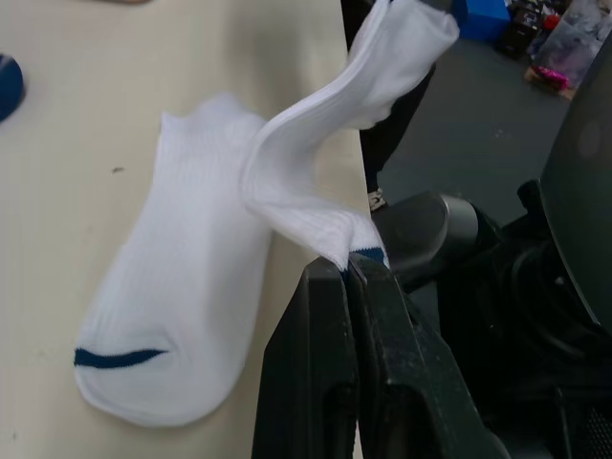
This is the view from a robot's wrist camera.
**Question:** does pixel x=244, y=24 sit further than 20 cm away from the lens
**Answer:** Yes.

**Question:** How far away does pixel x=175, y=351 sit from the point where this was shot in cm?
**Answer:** 17.9 cm.

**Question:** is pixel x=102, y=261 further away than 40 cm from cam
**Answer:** No.

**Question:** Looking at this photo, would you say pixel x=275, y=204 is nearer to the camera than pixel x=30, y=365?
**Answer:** Yes.

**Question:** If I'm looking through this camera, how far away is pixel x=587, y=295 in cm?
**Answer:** 26.7 cm.

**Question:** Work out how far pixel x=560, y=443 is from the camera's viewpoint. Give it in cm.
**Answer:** 28.1 cm.

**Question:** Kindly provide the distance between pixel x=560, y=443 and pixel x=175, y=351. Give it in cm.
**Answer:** 29.2 cm.

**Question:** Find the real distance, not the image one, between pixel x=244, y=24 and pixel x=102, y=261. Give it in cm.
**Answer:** 27.7 cm.

